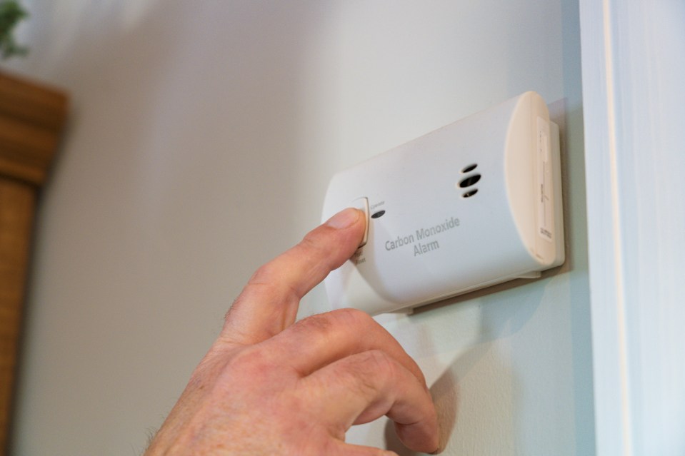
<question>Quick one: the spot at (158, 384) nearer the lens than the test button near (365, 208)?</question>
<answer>nope</answer>
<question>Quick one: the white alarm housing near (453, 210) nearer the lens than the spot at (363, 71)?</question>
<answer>yep</answer>
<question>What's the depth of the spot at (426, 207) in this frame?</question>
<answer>52.3 centimetres</answer>
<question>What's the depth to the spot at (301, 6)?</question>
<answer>70.9 centimetres</answer>
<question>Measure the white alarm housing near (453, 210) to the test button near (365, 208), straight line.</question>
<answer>5.8 centimetres</answer>
